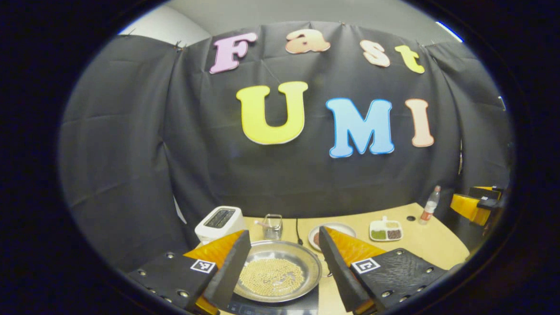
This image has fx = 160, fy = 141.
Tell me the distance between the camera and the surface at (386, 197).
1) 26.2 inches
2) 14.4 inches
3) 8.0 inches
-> 1
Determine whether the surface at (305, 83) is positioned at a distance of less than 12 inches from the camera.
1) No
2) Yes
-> 1
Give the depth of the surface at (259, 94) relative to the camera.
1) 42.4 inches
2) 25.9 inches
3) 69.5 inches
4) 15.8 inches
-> 2
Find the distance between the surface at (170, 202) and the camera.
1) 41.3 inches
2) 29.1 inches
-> 2
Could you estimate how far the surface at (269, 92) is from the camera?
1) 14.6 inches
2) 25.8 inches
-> 2
